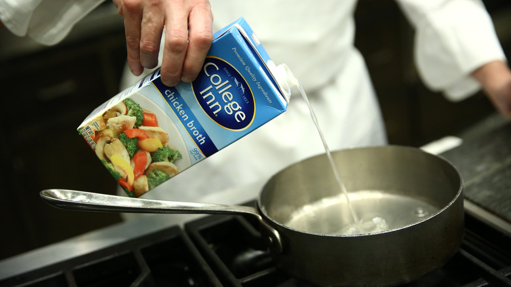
The z-distance from the camera to the pot handle is 28.5 inches.
The distance separating the pot handle at pixel (151,207) and the broth carton at pixel (188,112) is roughly 4.1 inches.
Seen from the camera, the broth carton at pixel (188,112) lies at a depth of 29.7 inches.
Between the white carton cap at pixel (283,77) and the spot at pixel (204,103), the distance is 3.4 inches.
In this image, the spot at pixel (405,198) is behind the spot at pixel (204,103) by roughly 5.5 inches.
The z-distance from the camera to the white carton cap is 29.8 inches.
